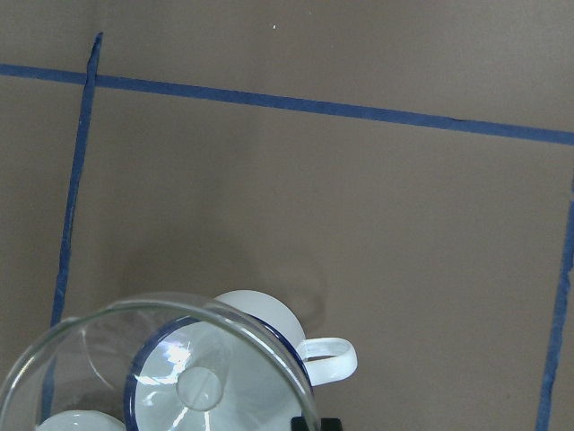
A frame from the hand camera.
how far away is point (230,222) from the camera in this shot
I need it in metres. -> 0.339 m
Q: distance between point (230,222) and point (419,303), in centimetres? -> 16.3 cm
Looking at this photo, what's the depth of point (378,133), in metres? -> 0.329 m
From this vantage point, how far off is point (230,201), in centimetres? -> 33.9 cm
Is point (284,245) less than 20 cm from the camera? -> no
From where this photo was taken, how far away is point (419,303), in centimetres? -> 32.7 cm
